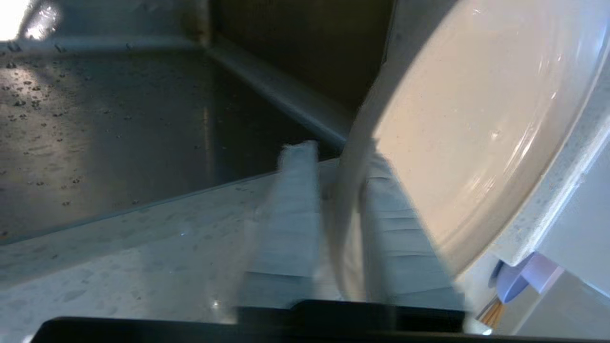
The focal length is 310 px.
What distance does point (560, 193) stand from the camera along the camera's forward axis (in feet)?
0.753

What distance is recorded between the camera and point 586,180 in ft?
0.752

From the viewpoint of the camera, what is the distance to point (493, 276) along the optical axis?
17.86 inches

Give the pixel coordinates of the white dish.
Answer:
(476,119)

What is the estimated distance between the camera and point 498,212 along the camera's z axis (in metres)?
0.221

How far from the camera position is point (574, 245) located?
0.801 feet

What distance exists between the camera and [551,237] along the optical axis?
254mm
